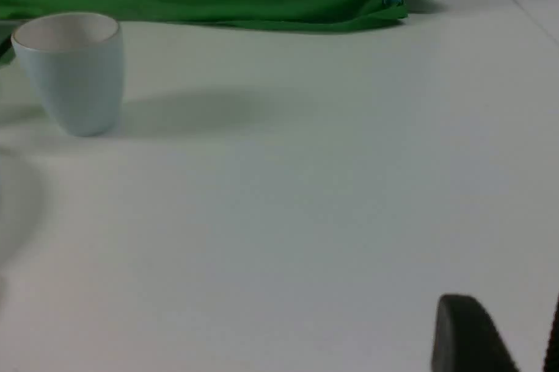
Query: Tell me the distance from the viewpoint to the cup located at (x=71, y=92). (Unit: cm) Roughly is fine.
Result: 39 cm
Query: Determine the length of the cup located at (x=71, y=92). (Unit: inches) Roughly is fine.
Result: 4 in
